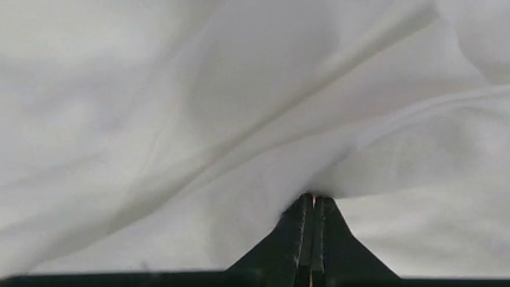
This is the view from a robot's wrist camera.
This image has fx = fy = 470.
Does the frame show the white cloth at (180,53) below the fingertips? Nope.
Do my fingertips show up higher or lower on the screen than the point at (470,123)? Lower.
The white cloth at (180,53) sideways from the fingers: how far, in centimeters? Left: 3.9 cm.
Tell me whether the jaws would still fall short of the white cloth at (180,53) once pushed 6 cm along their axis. Nope.
